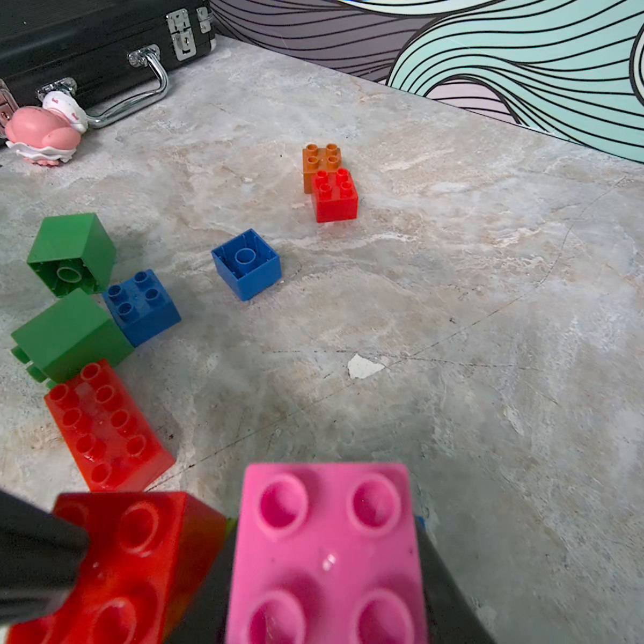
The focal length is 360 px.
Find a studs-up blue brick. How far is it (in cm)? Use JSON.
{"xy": [141, 307], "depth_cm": 21.2}
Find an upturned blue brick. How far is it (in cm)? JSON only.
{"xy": [245, 265], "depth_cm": 23.0}
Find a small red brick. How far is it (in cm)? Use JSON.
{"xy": [333, 195], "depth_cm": 27.2}
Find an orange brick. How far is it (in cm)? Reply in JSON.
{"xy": [321, 159], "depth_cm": 30.3}
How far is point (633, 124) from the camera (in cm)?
35.6
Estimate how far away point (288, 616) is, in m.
0.061
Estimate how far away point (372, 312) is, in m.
0.233
